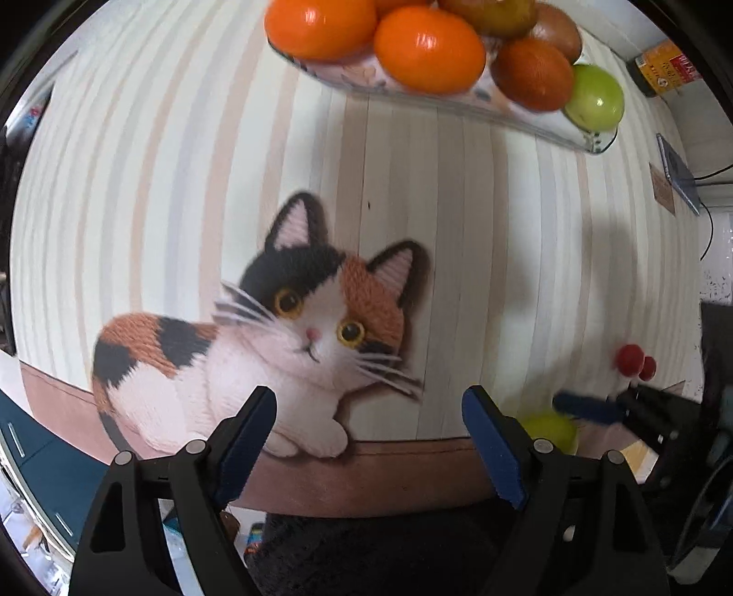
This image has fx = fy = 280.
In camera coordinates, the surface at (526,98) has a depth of 12cm.
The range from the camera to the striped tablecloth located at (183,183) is 14cm.
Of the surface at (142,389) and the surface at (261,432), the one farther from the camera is the surface at (142,389).
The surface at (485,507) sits 19cm from the camera.
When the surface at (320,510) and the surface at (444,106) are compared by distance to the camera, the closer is the surface at (444,106).
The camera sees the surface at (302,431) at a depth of 17cm.
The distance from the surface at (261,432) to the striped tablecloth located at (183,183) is 16cm.
